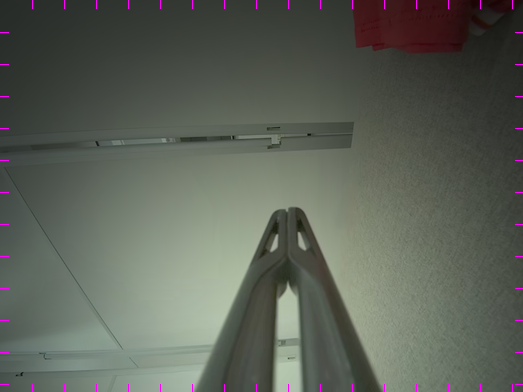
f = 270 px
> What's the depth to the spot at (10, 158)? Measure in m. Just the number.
0.719
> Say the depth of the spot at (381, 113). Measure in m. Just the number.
0.282
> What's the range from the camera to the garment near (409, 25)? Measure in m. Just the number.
0.144
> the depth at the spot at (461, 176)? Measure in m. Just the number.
0.168
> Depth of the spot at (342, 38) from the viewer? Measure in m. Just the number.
0.596
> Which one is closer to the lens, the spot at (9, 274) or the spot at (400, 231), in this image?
spot at (400, 231)
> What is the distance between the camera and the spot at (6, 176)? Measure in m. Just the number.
0.754
